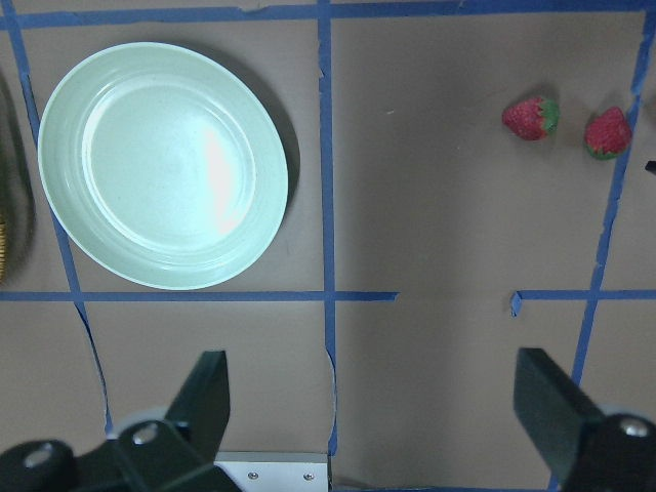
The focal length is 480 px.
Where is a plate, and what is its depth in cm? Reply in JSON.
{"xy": [162, 166], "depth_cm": 39.5}
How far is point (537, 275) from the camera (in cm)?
42.9
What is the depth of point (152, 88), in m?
0.368
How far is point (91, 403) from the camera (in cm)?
50.3
